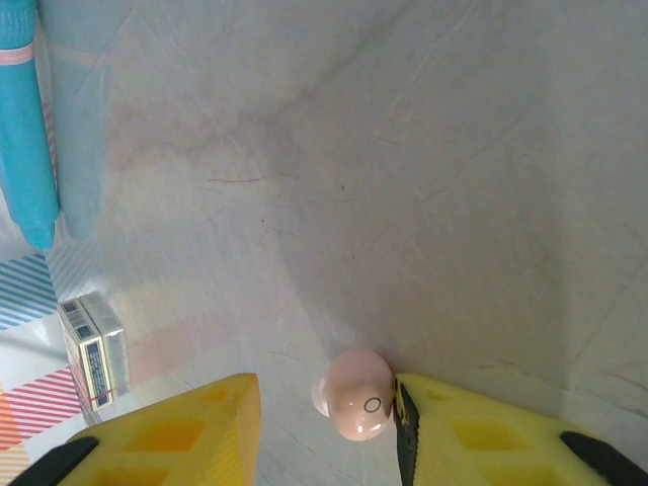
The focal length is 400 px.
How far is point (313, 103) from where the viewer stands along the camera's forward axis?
9.0cm

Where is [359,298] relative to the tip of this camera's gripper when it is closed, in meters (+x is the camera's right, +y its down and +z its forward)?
(0.008, -0.022, 0.003)

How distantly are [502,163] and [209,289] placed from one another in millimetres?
120

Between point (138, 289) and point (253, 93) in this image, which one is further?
point (138, 289)

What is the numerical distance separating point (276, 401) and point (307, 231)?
0.070 meters

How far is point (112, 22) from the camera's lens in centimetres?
15.5

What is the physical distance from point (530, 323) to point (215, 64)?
0.103 metres

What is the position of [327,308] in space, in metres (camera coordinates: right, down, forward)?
(0.002, 0.017, 0.106)

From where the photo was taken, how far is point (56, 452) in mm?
60

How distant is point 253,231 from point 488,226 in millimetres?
73

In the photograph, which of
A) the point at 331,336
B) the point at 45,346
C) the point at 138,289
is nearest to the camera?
the point at 331,336

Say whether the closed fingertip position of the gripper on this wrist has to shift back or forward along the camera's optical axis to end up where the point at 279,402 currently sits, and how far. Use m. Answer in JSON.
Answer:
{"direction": "forward", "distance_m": 0.046}

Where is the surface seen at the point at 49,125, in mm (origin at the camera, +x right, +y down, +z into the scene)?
(-179, -79, 262)

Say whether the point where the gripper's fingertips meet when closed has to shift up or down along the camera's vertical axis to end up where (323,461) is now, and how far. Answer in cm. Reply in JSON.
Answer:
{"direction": "down", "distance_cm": 3.5}

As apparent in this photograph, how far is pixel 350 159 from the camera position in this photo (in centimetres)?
8.7

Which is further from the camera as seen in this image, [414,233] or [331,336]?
[331,336]

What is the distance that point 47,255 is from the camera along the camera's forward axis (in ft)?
1.399

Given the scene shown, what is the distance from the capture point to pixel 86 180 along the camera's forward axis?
0.240 m

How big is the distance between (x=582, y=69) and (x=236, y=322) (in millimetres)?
125

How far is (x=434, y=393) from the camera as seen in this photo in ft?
0.257

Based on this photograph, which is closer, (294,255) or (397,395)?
(397,395)

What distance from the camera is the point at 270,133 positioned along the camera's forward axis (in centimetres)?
10.3

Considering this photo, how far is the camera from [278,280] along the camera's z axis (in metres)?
0.119

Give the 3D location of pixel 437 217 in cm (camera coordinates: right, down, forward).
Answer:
(2.2, -0.5, 7.5)

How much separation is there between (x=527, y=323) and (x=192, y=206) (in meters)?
0.117

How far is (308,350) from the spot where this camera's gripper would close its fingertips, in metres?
0.026

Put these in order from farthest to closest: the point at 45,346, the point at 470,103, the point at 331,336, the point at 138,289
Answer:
the point at 45,346 > the point at 138,289 > the point at 331,336 > the point at 470,103
